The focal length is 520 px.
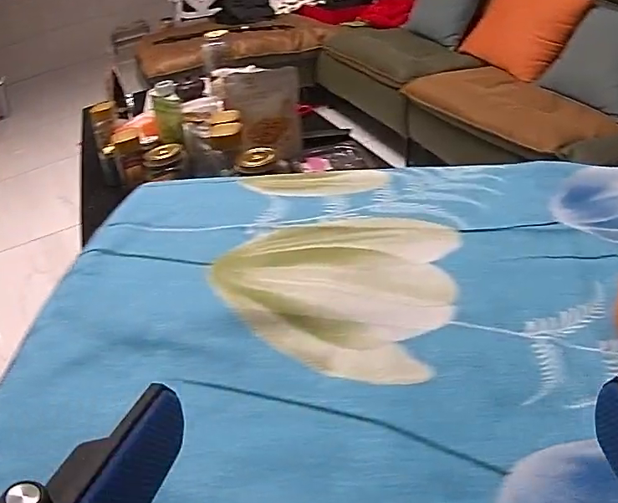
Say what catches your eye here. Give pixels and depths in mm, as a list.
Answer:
- bench (298, 491): 202 mm

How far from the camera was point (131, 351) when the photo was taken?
0.278 metres

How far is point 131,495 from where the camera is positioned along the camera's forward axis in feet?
0.273

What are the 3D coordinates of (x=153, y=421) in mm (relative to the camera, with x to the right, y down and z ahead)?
(-32, 34, 96)

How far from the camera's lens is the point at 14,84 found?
411.4cm

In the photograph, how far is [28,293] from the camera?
5.696ft

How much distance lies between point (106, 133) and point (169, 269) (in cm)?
110.4

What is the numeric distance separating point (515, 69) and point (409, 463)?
1859 millimetres

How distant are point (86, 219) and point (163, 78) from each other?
1.239 meters

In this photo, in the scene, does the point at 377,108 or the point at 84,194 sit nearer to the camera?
the point at 84,194

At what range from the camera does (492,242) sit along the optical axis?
334 mm

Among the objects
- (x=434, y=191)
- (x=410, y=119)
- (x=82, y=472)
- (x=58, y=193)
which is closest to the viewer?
(x=82, y=472)

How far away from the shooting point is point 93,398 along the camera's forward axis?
0.250 m

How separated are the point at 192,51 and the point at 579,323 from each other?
7.772 feet

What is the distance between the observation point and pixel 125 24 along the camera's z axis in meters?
4.245

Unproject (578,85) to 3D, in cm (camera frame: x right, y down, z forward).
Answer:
(87.9, -55.5, 147.2)

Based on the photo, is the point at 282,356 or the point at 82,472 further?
the point at 282,356

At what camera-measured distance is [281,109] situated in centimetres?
112.4
